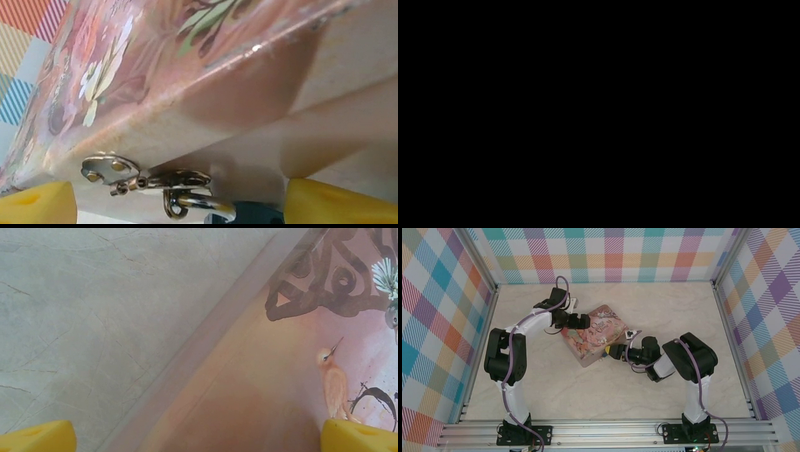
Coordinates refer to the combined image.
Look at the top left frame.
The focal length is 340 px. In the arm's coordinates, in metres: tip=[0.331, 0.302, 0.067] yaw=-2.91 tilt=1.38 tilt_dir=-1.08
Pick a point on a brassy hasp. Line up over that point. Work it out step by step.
Brassy hasp: at (147, 178)
Spot straight below the gripper: (178, 197)
Error right in the image ≈ -0.004 m
Error up in the image ≈ 0.005 m
Image right, in the arm's axes = (cos(yaw), sin(yaw)) = (cos(-2.91), sin(-2.91)) = (-0.973, -0.230)
Image up, in the arm's axes = (-sin(yaw), cos(yaw)) = (0.230, -0.973)
Move = error right * image right + error up * image up = -0.004 * (-0.973, -0.230) + 0.005 * (0.230, -0.973) = (0.005, -0.004) m
New position = tip + move = (0.331, 0.302) + (0.005, -0.004) = (0.336, 0.298) m
Length of the move = sqrt(0.005^2 + (-0.004)^2) = 0.006 m
Lined up already (within 0.02 m)? 0.006 < 0.02, so yes
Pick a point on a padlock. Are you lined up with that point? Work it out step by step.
Padlock: at (248, 222)
Spot straight below the gripper: (178, 197)
Error right in the image ≈ -0.006 m (measured in the arm's xy plane; from this camera angle, the point appears right of the landing spot)
Error up in the image ≈ 0.002 m
Image right, in the arm's axes = (cos(yaw), sin(yaw)) = (cos(-2.91), sin(-2.91)) = (-0.973, -0.230)
Image up, in the arm's axes = (-sin(yaw), cos(yaw)) = (0.230, -0.973)
Move = error right * image right + error up * image up = -0.006 * (-0.973, -0.230) + 0.002 * (0.230, -0.973) = (0.006, -0.001) m
New position = tip + move = (0.331, 0.302) + (0.006, -0.001) = (0.337, 0.301) m
Length of the move = sqrt(0.006^2 + (-0.001)^2) = 0.006 m
Lined up (within 0.02 m)? 0.006 < 0.02, so yes
